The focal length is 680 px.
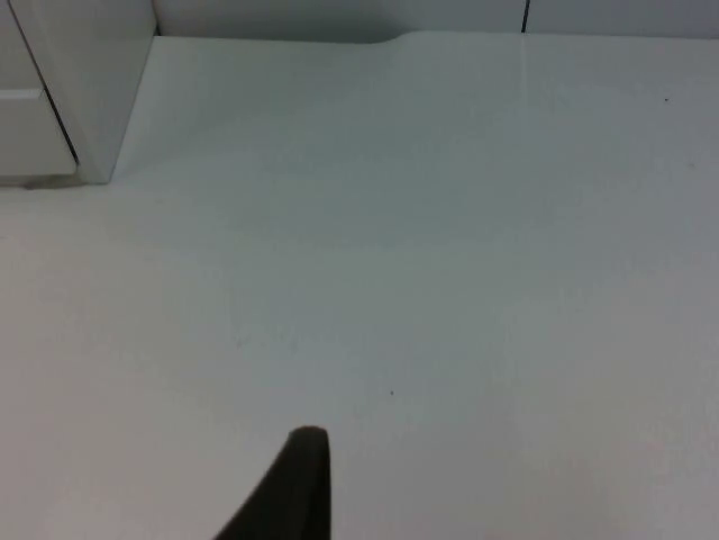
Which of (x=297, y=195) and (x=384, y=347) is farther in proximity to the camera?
(x=297, y=195)

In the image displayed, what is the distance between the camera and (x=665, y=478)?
0.395 meters

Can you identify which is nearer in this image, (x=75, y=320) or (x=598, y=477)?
(x=598, y=477)

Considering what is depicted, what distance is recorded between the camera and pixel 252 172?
0.580 meters

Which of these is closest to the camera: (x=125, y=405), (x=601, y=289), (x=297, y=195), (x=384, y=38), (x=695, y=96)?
(x=125, y=405)

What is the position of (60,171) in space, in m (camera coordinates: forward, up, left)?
(0.556, 0.095, 0.240)

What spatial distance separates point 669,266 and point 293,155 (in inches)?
12.23

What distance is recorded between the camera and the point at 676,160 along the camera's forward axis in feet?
1.852

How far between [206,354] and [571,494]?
0.246 meters

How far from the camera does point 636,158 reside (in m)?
0.568

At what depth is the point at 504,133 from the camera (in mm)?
597

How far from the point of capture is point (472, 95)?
2.080 ft

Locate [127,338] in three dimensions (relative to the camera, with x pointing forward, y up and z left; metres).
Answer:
(0.477, -0.033, 0.160)

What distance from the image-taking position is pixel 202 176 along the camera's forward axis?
22.86 inches

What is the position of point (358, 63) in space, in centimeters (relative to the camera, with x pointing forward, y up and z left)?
(67.3, 22.1, -0.1)

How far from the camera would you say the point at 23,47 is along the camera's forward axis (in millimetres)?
467

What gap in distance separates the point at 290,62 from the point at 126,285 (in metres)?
0.300

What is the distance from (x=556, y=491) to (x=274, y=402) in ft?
0.583

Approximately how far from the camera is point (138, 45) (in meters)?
0.648

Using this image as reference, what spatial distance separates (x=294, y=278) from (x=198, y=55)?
0.321 meters

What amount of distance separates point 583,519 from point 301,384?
0.608ft

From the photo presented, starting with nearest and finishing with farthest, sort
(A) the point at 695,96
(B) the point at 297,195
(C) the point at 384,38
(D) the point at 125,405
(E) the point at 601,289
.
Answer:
(D) the point at 125,405 < (E) the point at 601,289 < (B) the point at 297,195 < (A) the point at 695,96 < (C) the point at 384,38

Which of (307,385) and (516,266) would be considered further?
(516,266)
